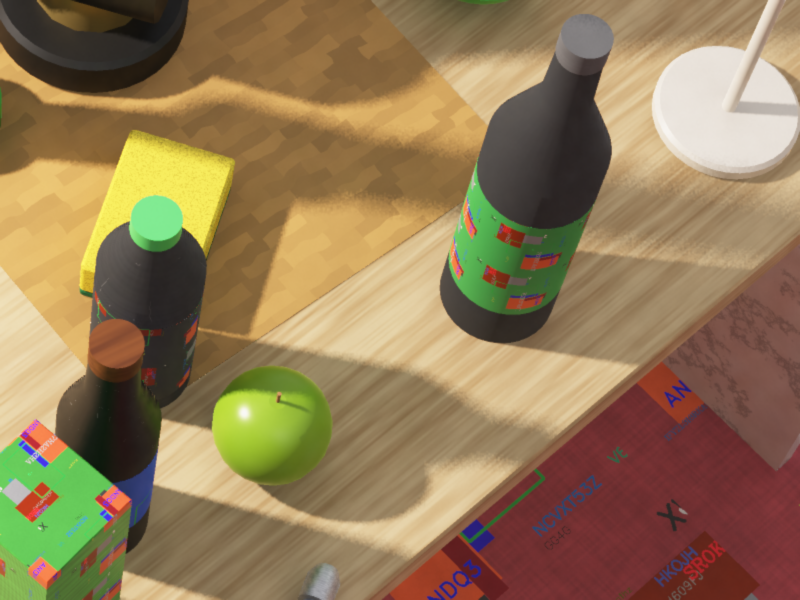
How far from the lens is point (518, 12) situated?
1893 millimetres

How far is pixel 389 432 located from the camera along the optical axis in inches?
67.94

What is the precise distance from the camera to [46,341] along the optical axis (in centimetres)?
172.3

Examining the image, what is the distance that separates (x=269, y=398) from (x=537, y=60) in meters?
0.363

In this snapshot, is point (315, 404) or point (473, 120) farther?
point (473, 120)

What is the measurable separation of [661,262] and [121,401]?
460 mm

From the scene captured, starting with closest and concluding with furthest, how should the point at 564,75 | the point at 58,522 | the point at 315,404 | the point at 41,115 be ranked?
the point at 58,522 < the point at 564,75 < the point at 315,404 < the point at 41,115

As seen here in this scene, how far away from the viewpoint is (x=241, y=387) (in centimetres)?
165.8

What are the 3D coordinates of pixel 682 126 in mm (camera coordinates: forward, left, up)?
(1850, -191, 118)

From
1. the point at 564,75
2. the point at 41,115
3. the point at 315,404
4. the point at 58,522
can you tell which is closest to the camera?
the point at 58,522

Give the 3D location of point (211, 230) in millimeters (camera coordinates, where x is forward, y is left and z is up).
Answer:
(1736, 120, 44)

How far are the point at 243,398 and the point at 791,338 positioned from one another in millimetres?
872

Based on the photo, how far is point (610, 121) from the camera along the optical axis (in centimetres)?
186.0

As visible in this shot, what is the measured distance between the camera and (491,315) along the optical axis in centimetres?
173.6

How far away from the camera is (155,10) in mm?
1739

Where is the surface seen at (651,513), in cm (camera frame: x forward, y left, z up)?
(252.4, -23.3, -19.7)

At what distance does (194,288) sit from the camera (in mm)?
1601

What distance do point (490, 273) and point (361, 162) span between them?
0.165m

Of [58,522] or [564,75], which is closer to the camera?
[58,522]

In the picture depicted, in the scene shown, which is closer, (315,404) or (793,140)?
(315,404)

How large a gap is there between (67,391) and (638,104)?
51.3 centimetres

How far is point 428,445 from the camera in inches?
67.92

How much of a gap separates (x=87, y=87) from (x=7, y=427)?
0.249 metres
